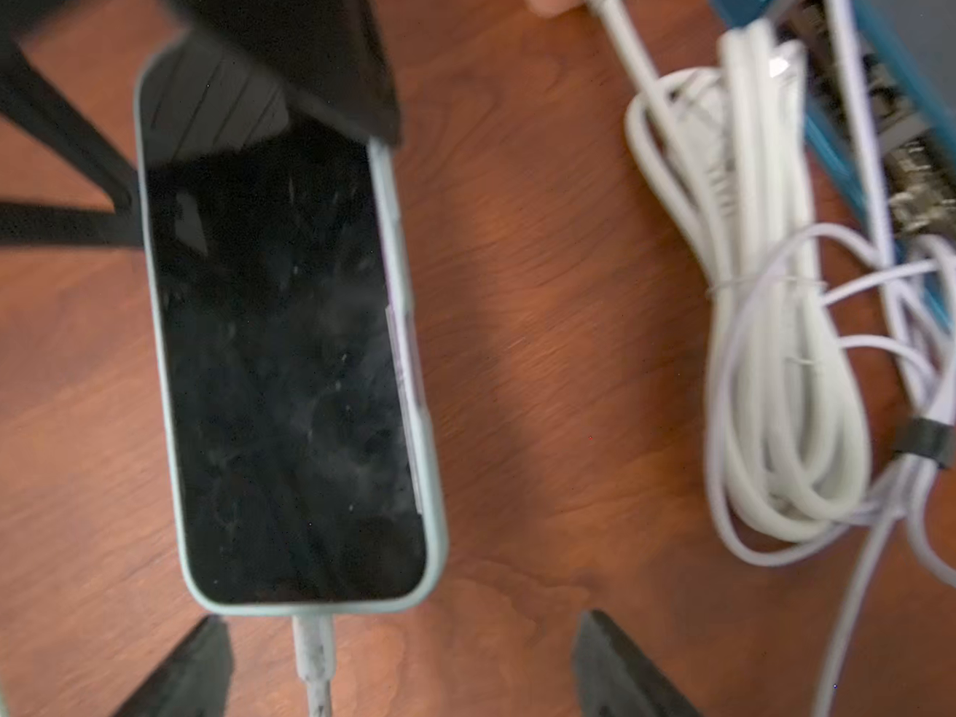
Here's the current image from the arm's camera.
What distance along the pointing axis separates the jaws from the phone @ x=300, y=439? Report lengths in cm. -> 3.5 centimetres ahead.
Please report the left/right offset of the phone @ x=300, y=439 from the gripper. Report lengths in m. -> Estimate: 0.027 metres left.
